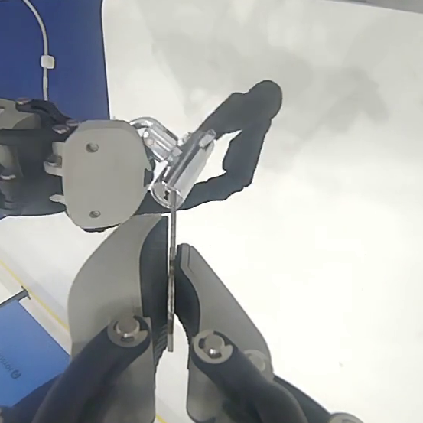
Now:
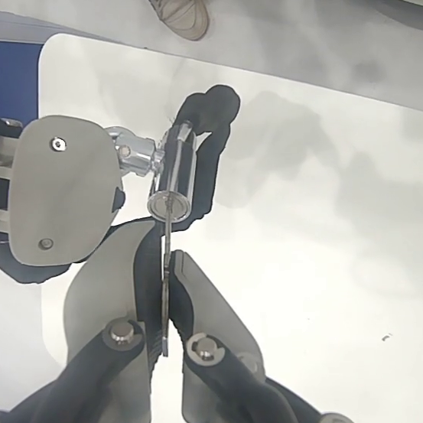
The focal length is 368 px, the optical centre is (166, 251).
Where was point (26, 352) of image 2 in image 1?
hidden
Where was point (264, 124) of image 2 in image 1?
[318, 54]
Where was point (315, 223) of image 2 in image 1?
[373, 157]
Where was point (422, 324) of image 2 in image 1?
out of view
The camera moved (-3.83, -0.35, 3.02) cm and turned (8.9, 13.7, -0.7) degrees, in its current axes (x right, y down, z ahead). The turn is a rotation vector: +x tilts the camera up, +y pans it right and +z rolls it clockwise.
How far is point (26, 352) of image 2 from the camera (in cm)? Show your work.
In image 1: hidden, so can't triangulate
Depth by eye ~ 221.6 cm
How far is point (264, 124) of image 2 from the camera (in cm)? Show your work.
In image 1: (318, 54)
Lens distortion: too large to triangulate
Depth by eye ~ 36.1 cm
